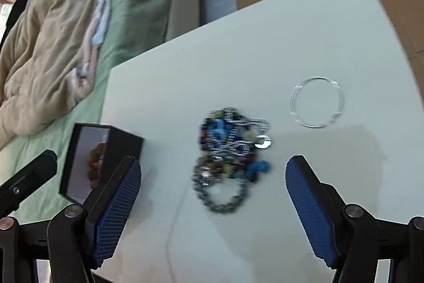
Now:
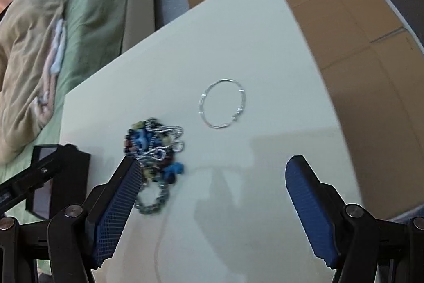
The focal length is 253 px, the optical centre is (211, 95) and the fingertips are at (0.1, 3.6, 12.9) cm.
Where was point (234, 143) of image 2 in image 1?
[331, 145]
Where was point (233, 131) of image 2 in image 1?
[330, 132]
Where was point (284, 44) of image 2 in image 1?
[381, 49]
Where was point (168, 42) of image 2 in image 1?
[243, 29]
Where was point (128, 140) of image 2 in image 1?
[204, 130]
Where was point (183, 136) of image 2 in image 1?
[269, 131]
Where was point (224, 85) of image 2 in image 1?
[319, 83]
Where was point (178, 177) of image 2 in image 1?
[261, 176]
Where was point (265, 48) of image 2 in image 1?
[362, 51]
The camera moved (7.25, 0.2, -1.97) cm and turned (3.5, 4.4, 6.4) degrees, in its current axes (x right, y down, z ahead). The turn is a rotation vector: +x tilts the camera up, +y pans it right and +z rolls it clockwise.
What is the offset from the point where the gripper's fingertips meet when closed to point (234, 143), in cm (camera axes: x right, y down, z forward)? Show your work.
Same point in image 1: (331, 145)
Lens distortion: too large to triangulate
Depth by eye ≈ 22.5 cm
Right of the camera = (x − centre x) × depth ÷ focal length = (234 − 211) × 22.5 ÷ 253 = 2.0 cm
Down from the camera = (y − centre y) × depth ÷ focal length = (143 − 95) × 22.5 ÷ 253 = 4.3 cm
From the fingertips = (right, down, depth) − fingertips = (2.0, 4.3, 22.5) − (0.1, 3.6, 12.9) = (1.9, 0.7, 9.6) cm
Between the fingers? no
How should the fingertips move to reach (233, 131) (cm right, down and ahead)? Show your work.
Same point in image 1: (330, 132)
Lens distortion: too large to triangulate
Depth by eye ≈ 23.0 cm
Right of the camera = (x − centre x) × depth ÷ focal length = (233 − 211) × 23.0 ÷ 253 = 2.0 cm
Down from the camera = (y − centre y) × depth ÷ focal length = (131 − 95) × 23.0 ÷ 253 = 3.3 cm
From the fingertips = (right, down, depth) − fingertips = (2.0, 3.3, 23.0) − (0.1, 3.6, 12.9) = (1.9, -0.3, 10.1) cm
Between the fingers? no
